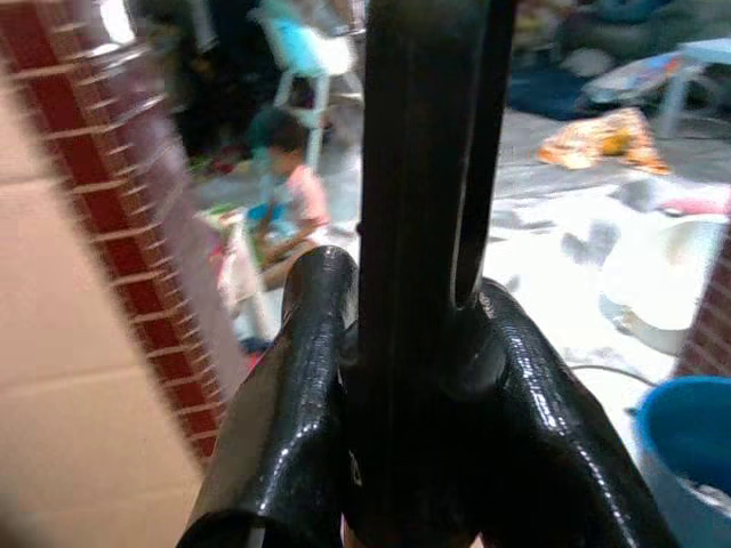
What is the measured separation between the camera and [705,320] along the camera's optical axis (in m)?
0.853

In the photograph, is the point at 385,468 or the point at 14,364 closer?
the point at 385,468

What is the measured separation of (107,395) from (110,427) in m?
0.062

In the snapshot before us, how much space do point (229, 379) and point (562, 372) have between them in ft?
1.895

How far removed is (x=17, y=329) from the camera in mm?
517

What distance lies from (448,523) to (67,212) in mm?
490

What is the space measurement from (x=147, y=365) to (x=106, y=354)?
0.048 meters

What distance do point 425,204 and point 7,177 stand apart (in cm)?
50.0

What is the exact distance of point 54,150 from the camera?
0.406 metres

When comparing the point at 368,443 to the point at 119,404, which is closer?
the point at 368,443

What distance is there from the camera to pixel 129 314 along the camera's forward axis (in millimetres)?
510

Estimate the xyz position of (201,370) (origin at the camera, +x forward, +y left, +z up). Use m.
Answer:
(0.554, 0.199, -0.115)

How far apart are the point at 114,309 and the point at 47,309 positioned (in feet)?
0.237

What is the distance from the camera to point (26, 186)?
42.6cm

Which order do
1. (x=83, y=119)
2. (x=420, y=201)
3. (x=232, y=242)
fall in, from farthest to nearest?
(x=232, y=242), (x=83, y=119), (x=420, y=201)

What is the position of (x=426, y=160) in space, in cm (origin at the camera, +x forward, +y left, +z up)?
(5.6, -0.7, 1.4)

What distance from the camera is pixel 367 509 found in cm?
6.5

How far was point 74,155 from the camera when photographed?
1.343 ft

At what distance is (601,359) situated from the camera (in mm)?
1050

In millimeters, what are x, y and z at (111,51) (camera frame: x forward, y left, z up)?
(385, 215, 187)

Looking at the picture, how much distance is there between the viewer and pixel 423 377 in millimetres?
56

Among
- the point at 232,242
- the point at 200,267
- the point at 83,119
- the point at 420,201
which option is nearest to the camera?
the point at 420,201

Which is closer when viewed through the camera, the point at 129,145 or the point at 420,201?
the point at 420,201
